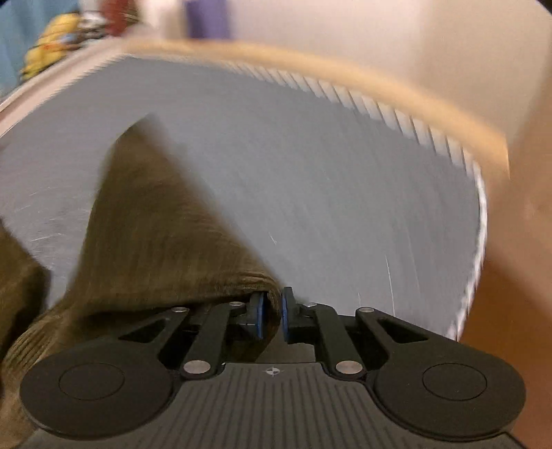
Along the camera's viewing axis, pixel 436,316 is 16.6 cm out.
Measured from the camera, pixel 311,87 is 37.5 cm away.
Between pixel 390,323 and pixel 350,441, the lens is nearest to pixel 350,441.
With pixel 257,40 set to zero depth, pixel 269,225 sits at -66.7 cm.
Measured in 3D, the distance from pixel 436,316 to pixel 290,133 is 25.2 cm.
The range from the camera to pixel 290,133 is 29.5 cm.
